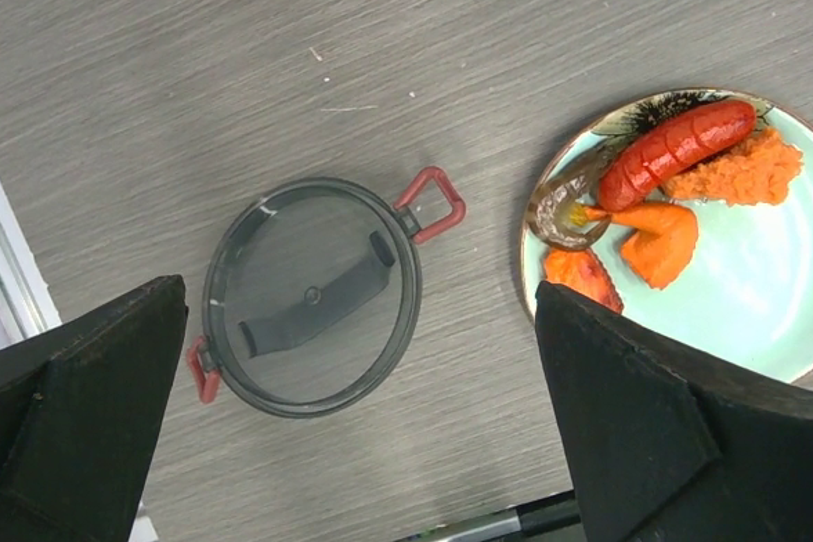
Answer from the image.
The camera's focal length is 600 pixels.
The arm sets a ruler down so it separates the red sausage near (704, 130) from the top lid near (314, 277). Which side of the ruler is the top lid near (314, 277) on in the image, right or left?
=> Left
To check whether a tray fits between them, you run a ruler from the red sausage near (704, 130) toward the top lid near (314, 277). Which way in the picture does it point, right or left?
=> Left
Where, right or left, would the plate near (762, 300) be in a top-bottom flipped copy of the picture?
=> Right
